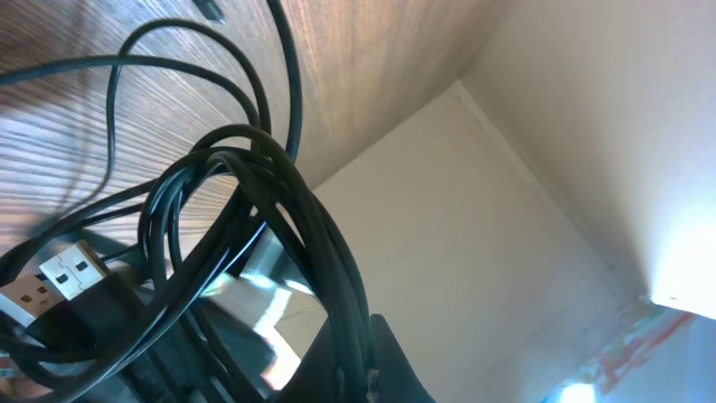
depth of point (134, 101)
21.6cm
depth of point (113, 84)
19.1cm
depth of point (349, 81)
42.5cm
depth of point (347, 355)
7.2cm
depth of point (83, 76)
17.6cm
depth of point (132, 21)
16.8cm
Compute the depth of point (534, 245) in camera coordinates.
91.7cm
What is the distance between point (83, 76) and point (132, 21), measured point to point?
3.8cm
